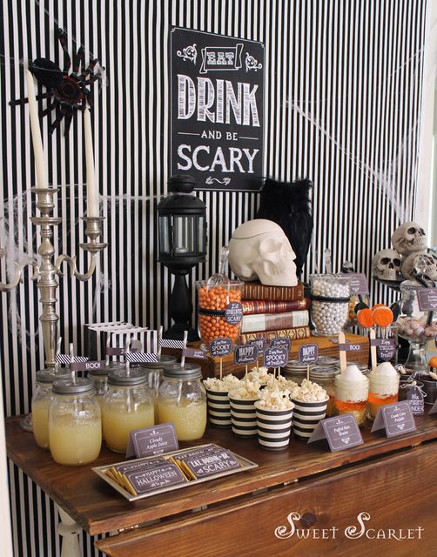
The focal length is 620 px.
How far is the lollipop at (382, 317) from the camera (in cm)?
187.5
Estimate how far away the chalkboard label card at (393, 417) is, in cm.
163.4
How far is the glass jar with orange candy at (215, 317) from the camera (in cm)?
189.7
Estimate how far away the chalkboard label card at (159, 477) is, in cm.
128.6
